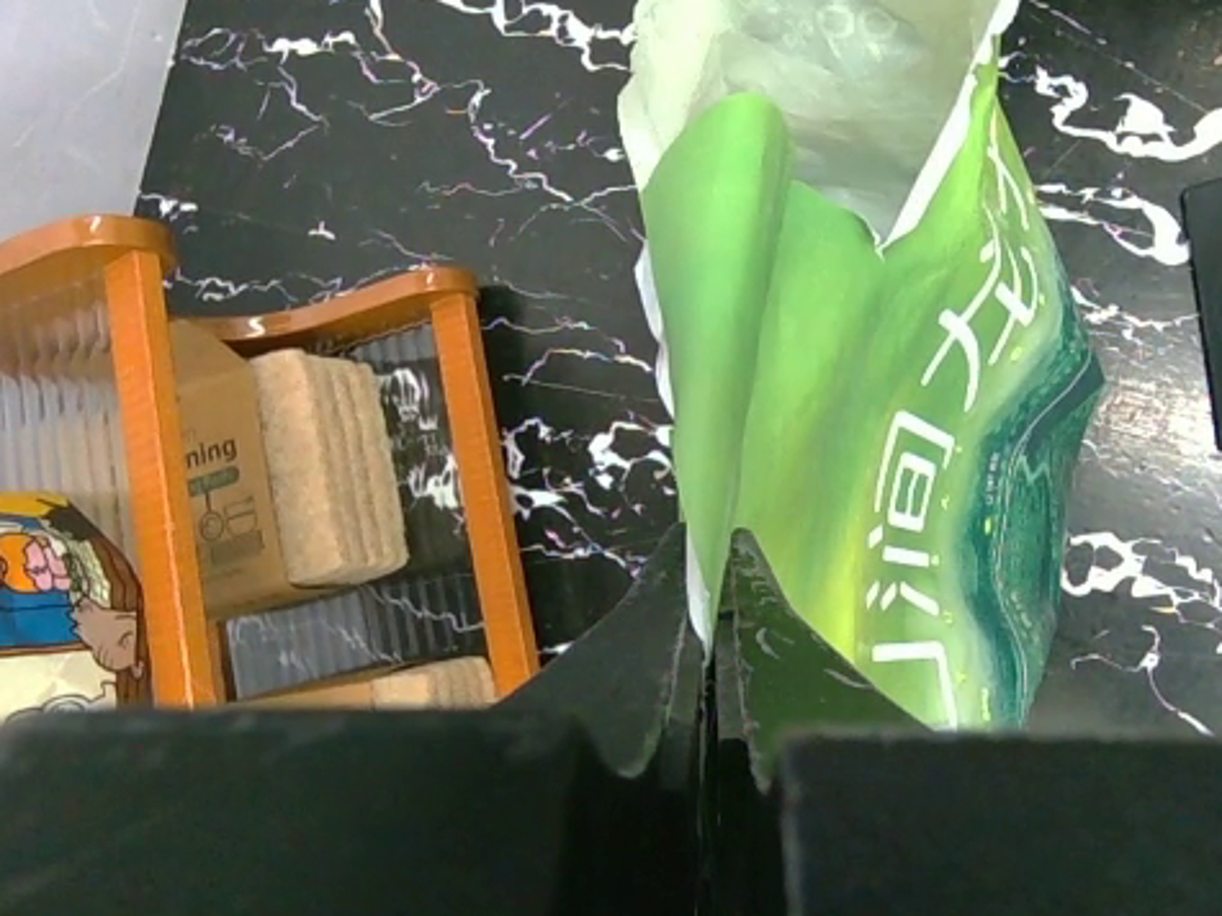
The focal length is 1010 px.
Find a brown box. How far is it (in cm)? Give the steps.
Position in the image: (237, 536)
Edge pixels: (203, 329), (265, 608)
Apparent size = sqrt((265 - 203)**2 + (608 - 329)**2) = 286 px
True size ~ 11.9 cm
Depth = focal length * true size / apparent size = 1010 * 11.9 / 286 = 42.0 cm
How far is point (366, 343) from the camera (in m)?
0.488
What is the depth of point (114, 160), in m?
0.535
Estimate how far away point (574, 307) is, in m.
0.460
